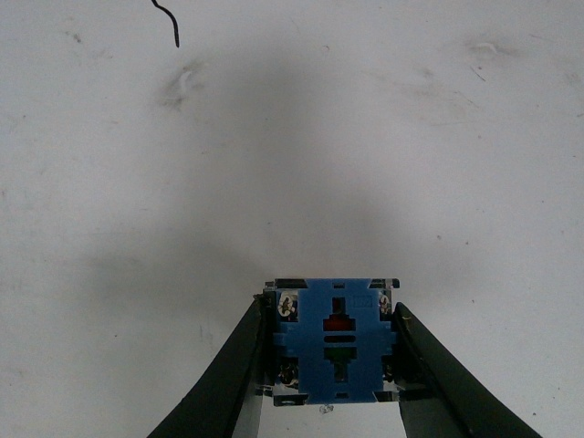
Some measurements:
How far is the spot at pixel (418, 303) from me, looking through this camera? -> Roughly 16.2 centimetres.
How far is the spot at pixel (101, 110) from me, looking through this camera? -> Roughly 17.6 centimetres.
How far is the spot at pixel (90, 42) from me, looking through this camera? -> Roughly 18.5 centimetres.
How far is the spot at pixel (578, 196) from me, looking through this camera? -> Roughly 18.2 centimetres.
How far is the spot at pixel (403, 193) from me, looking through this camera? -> Roughly 17.5 centimetres.
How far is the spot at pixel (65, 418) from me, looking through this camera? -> Roughly 14.1 centimetres.
